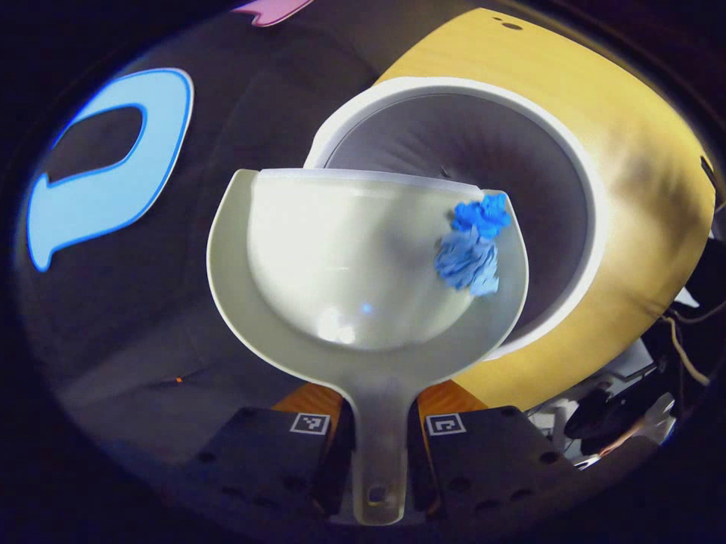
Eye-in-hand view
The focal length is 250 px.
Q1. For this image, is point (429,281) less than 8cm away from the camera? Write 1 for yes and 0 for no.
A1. 0

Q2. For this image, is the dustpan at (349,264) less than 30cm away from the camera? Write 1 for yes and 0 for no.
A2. 1

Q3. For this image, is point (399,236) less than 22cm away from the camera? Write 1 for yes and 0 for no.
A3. 1

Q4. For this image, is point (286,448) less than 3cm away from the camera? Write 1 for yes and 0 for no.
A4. 0

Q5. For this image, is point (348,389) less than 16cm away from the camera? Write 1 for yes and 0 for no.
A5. 1

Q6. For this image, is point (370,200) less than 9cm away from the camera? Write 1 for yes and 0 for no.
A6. 0

